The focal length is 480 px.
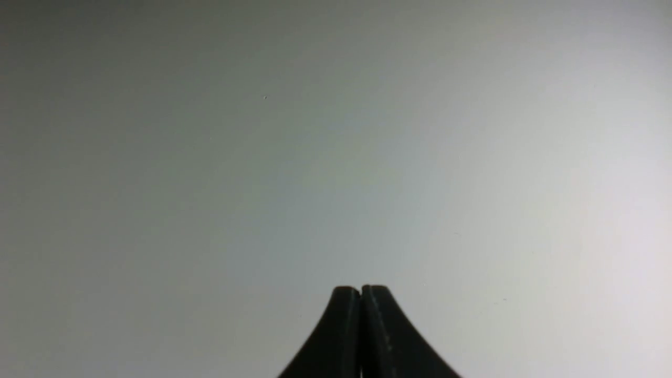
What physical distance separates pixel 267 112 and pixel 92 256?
0.32m

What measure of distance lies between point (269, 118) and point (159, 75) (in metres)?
0.18

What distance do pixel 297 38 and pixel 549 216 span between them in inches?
17.95

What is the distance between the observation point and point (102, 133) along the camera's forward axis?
711 mm

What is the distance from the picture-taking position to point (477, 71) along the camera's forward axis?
71.8cm

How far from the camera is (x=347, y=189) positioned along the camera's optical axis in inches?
26.70

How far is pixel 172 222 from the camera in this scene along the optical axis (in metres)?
0.67

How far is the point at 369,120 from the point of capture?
0.70 meters

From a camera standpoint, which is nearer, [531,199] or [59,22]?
[531,199]

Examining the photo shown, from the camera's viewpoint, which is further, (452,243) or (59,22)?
(59,22)

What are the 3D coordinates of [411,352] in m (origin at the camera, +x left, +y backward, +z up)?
(-0.011, -0.083, -0.027)

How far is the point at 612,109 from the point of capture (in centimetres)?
69.7

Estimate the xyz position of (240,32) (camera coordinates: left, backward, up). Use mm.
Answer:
(164, -743, 257)

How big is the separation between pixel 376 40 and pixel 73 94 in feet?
1.53

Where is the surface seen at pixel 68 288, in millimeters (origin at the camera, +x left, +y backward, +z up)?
(379, -653, -124)

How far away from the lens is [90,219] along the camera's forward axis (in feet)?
2.23

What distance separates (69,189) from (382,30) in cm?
52.0

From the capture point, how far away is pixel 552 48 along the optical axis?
722mm

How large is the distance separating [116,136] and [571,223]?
2.181 feet

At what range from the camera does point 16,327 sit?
0.64 metres
